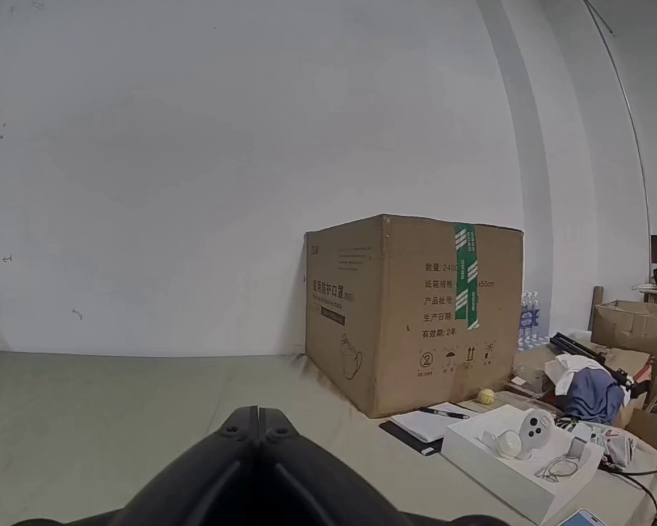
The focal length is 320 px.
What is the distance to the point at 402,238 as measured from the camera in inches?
30.00

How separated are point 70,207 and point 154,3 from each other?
1.058 meters

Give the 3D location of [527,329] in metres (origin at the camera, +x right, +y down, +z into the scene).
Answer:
(1.157, 0.355, 1.633)

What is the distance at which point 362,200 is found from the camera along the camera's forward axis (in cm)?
140.4

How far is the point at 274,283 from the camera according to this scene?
1268mm

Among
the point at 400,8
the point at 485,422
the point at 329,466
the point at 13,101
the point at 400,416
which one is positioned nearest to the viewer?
the point at 329,466

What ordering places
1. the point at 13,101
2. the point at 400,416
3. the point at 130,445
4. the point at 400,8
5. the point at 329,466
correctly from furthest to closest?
the point at 400,8, the point at 13,101, the point at 400,416, the point at 130,445, the point at 329,466

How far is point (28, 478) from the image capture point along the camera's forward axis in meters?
0.283

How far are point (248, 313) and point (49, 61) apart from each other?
1.477 metres

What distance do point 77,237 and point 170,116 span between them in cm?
61.5

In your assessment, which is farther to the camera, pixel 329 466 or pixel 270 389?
pixel 270 389

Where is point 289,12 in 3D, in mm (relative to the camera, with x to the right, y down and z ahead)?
(-116, -1229, 1283)

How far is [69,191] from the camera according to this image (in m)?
0.950

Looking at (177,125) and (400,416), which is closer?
(400,416)

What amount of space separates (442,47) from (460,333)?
5.562 ft

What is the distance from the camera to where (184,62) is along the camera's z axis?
1114mm

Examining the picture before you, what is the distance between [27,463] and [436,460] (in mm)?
777

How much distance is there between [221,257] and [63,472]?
36.82 inches

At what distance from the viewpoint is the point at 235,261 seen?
47.62 inches

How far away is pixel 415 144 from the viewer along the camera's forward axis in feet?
4.986

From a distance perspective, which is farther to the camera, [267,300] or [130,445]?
[267,300]

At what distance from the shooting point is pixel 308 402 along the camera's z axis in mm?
811

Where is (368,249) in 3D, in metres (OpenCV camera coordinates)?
(0.101, -0.035, 0.814)
